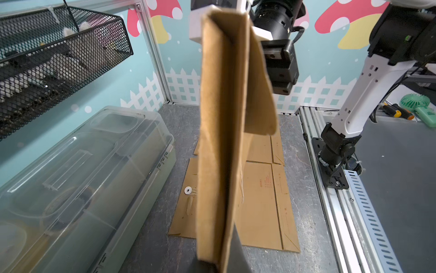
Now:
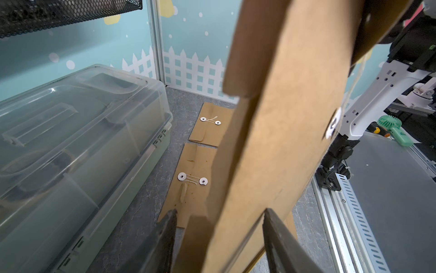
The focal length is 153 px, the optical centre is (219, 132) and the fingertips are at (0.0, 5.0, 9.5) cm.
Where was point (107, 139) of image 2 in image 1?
[116, 172]
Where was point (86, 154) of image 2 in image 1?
[102, 187]
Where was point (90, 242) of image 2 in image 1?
[111, 257]
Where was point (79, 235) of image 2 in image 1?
[103, 252]
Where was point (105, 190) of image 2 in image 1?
[120, 214]
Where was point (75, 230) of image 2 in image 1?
[99, 249]
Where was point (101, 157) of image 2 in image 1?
[112, 189]
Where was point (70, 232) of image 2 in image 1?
[95, 251]
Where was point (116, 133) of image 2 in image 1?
[122, 167]
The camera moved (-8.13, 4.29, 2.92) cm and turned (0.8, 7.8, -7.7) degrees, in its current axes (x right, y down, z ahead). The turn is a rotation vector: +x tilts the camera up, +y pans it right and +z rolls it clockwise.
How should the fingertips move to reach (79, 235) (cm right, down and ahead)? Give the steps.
Same point in image 1: (103, 252)
Lens distortion: small
Corrected for the turn = (103, 252) rotated by (-0.8, -7.8, 7.7) degrees = (46, 251)
Disparity in x = 46 - 79 = -33 px
Pixels from centre = 46 - 219 = -173 px
Depth = (focal length * move right - pixels from centre * move ahead) / disparity = (153 * (-8.13) - (-173) * 2.92) / (-33) = (-1243.89 - (-505.16)) / (-33) = -738.73 / (-33) = 22.4 cm
Right of the camera ≈ -20.7 cm
Down from the camera ≈ 14.2 cm
Offset = (right, down, depth) - fingertips = (-20.7, 14.2, 22.4) - (0.0, 5.0, 9.5) = (-20.7, 9.2, 12.9) cm
Would closing now pinch that exact spot? no
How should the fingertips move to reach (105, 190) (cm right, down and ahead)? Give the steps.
Same point in image 1: (120, 214)
Lens distortion: small
Corrected for the turn = (120, 214) rotated by (-0.8, -7.8, 7.7) degrees = (74, 209)
Disparity in x = 74 - 105 = -31 px
Pixels from centre = 74 - 219 = -145 px
Depth = (focal length * move right - pixels from centre * move ahead) / disparity = (153 * (-8.13) - (-145) * 2.92) / (-31) = (-1243.89 - (-423.4)) / (-31) = -820.49 / (-31) = 26.5 cm
Right of the camera ≈ -19.9 cm
Down from the camera ≈ 9.3 cm
Offset = (right, down, depth) - fingertips = (-19.9, 9.3, 26.5) - (0.0, 5.0, 9.5) = (-19.9, 4.3, 17.0) cm
Would closing now pinch that exact spot? no
